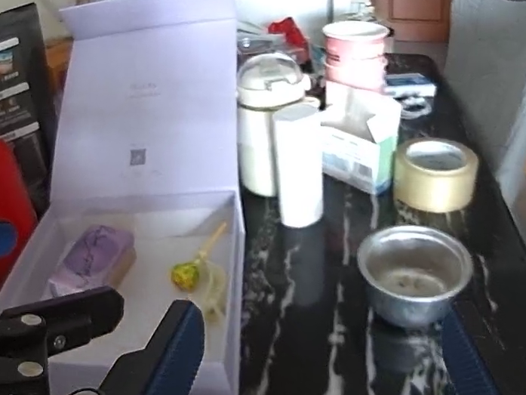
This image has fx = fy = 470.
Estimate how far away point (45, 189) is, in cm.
49.6
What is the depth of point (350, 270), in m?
0.463
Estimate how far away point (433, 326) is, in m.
0.394
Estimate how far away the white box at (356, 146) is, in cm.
58.8
